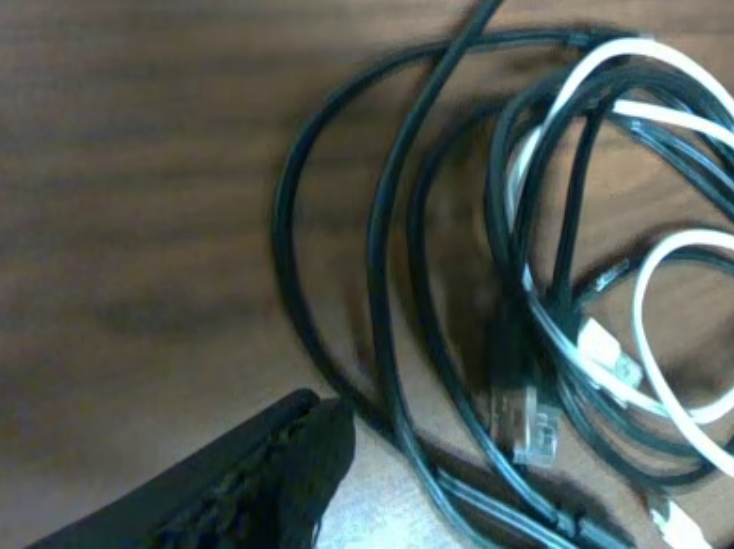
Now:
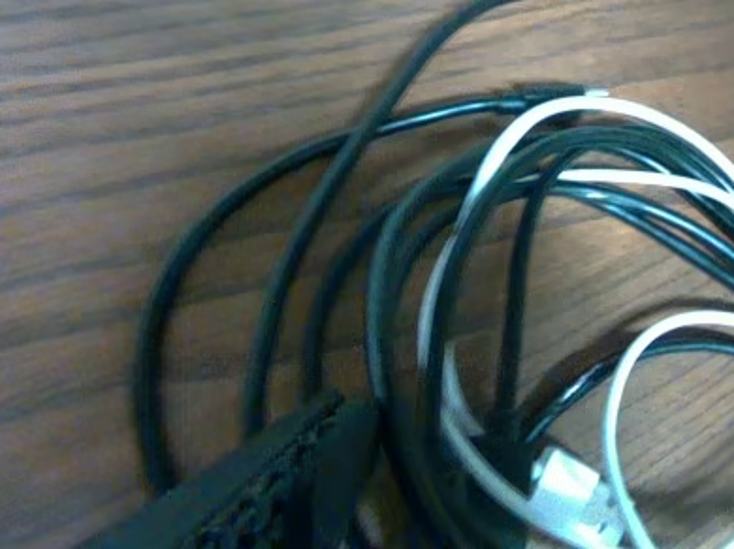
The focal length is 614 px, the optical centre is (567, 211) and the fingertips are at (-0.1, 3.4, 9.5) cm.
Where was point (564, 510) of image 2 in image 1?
[598, 363]
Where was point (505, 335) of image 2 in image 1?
[564, 229]
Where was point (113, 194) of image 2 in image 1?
[251, 73]
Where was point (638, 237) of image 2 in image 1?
[664, 167]
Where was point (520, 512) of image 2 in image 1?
[571, 358]
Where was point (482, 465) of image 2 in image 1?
[544, 325]
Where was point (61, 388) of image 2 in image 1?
[215, 225]
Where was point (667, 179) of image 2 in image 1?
[692, 121]
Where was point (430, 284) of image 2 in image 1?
[510, 179]
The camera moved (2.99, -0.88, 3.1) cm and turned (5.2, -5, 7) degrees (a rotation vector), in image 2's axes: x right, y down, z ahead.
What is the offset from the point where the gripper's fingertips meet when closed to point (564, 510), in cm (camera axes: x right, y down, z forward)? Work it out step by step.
In image 1: (598, 363)
Lens distortion: small
Corrected for the turn = (598, 363) rotated by (-5.2, 5, -7) degrees = (676, 417)
Parallax in x = 676 - 564 = 112 px
Pixels from centre = 676 - 567 = 109 px
Depth = (focal length * move right - pixels from centre * move ahead) / parallax = (614 * 2.99 - 109 * 3.1) / 112 = (1835.86 - 337.9) / 112 = 1497.96 / 112 = 13.4 cm
Right of the camera = (x - centre x) * depth / focal length = (564 - 567) * 13.4 / 614 = -0.1 cm
Down from the camera = (y - centre y) * depth / focal length = (510 - 211) * 13.4 / 614 = 6.5 cm
Offset = (right, down, depth) - fingertips = (-0.1, 6.5, 13.4) - (-0.1, 3.4, 9.5) = (0.0, 3.1, 3.9) cm
Would the fingertips close on that exact spot? no
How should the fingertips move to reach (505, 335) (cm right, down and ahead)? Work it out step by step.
In image 1: (564, 229)
Lens distortion: small
Corrected for the turn = (564, 229) rotated by (-5.2, 5, -7) degrees = (623, 282)
Parallax in x = 623 - 505 = 118 px
Pixels from centre = 623 - 567 = 56 px
Depth = (focal length * move right - pixels from centre * move ahead) / parallax = (614 * 2.99 - 56 * 3.1) / 118 = (1835.86 - 173.6) / 118 = 1662.26 / 118 = 14.1 cm
Right of the camera = (x - centre x) * depth / focal length = (505 - 567) * 14.1 / 614 = -1.4 cm
Down from the camera = (y - centre y) * depth / focal length = (335 - 211) * 14.1 / 614 = 2.8 cm
Offset = (right, down, depth) - fingertips = (-1.4, 2.8, 14.1) - (-0.1, 3.4, 9.5) = (-1.3, -0.6, 4.6) cm
Would the fingertips close on that exact spot? no
